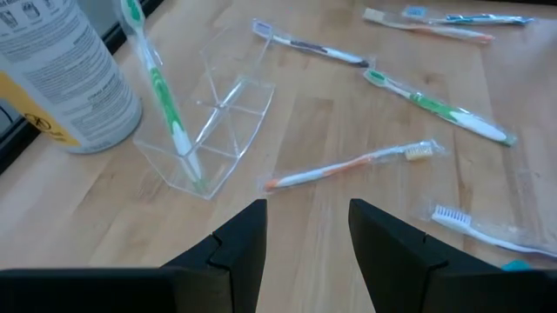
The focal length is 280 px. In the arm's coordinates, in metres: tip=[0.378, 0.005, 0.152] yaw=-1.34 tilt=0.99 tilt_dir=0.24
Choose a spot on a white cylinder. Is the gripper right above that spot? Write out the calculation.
White cylinder: at (60, 70)
Where the gripper would land: (297, 294)
Offset right in the image ≈ -0.205 m
Offset up in the image ≈ 0.158 m
Image right, in the arm's axes = (cos(yaw), sin(yaw)) = (cos(-1.34), sin(-1.34)) = (0.229, -0.973)
Image up, in the arm's axes = (-sin(yaw), cos(yaw)) = (0.973, 0.229)
Move = offset right * image right + offset up * image up = -0.205 * (0.229, -0.973) + 0.158 * (0.973, 0.229) = (0.107, 0.236) m
Target = tip + move = (0.378, 0.005) + (0.107, 0.236) = (0.485, 0.241) m
Length of the move = sqrt(0.107^2 + 0.236^2) = 0.259 m
Lined up (within 0.02 m)? 0.259 >= 0.02, so no
